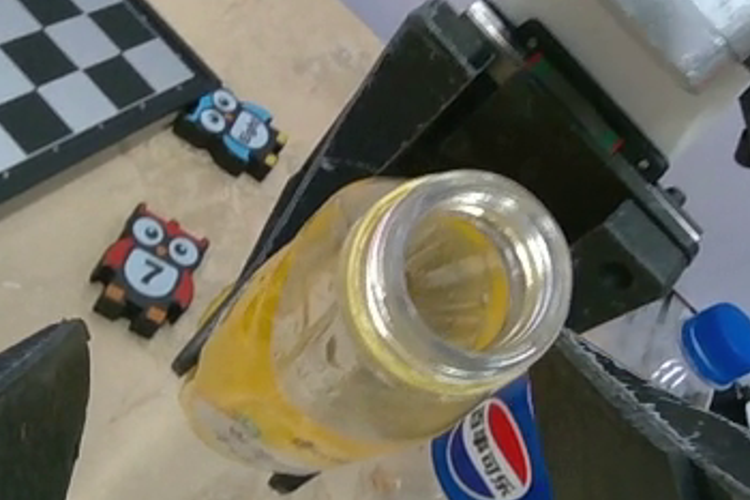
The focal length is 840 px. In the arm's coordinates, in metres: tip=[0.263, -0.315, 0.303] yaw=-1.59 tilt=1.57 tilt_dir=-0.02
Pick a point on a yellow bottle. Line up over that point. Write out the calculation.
Yellow bottle: pixel (421, 269)
Spot straight below the gripper: (306, 344)
Error right in the picture ~ 0.001 m
Error up in the picture ~ -0.005 m (measured parallel to the ground, though from here the point appears above the landing spot)
Picture right, in the arm's axes = (cos(yaw), sin(yaw)) = (cos(-1.59), sin(-1.59)) = (-0.019, -1.000)
Picture up, in the arm's axes = (-sin(yaw), cos(yaw)) = (1.000, -0.019)
Move = error right * picture right + error up * picture up = 0.001 * (-0.019, -1.000) + (-0.005) * (1.000, -0.019) = (-0.005, -0.001) m
Target = tip + move = (0.263, -0.315) + (-0.005, -0.001) = (0.258, -0.316) m
Distance to move = sqrt((-0.005)**2 + (-0.001)**2) = 0.005 m
Lined up to begin with (within 0.02 m)? 0.005 < 0.02, so yes
